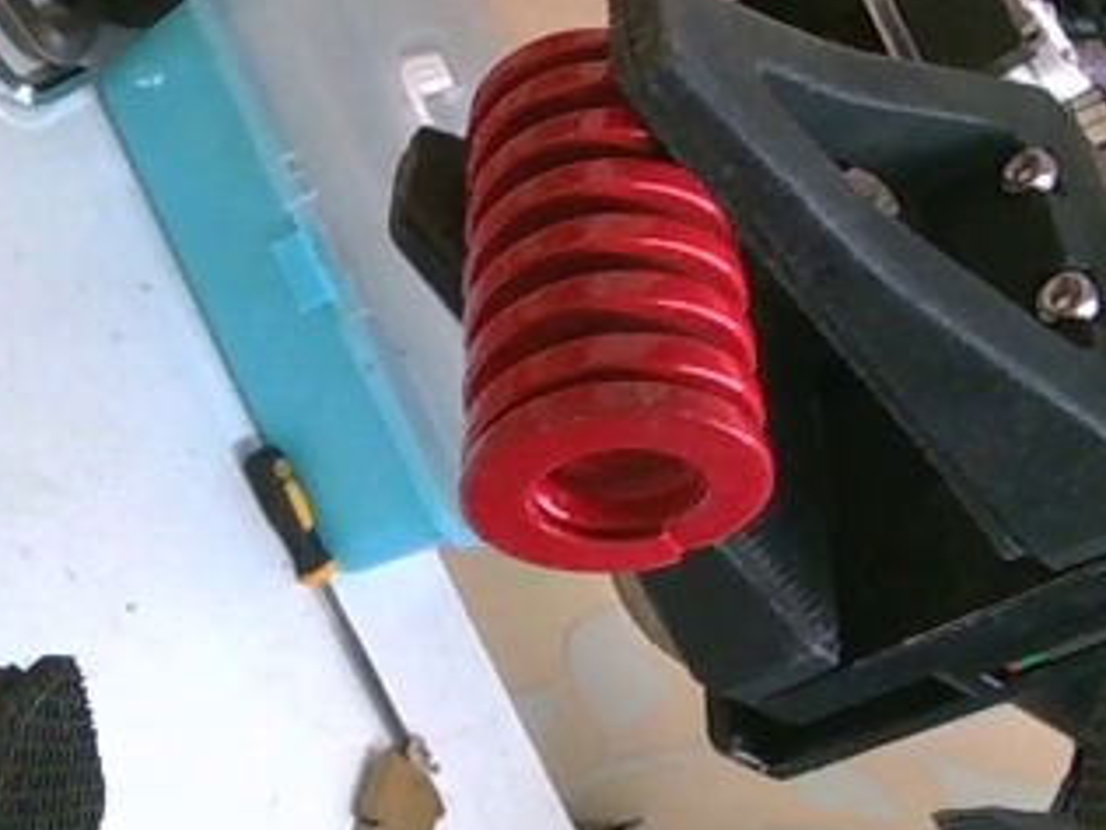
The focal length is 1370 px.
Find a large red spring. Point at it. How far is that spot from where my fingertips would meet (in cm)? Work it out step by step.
Where the fingertips would meet: at (606, 748), depth ~ 9.5 cm
Large red spring: at (617, 418), depth ~ 11.9 cm
Ahead = object depth - fingertip depth = 11.9 - 9.5 = 2.4 cm
Right of the fingertips ~ 0.1 cm
Down from the fingertips ~ -2.1 cm
Straight-line distance = sqrt(ahead**2 + right**2 + down**2) = sqrt(2.4**2 + 0.1**2 + (-2.1)**2) = 3.2 cm
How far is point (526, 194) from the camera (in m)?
0.136
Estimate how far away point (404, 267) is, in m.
0.551
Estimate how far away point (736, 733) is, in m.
0.187
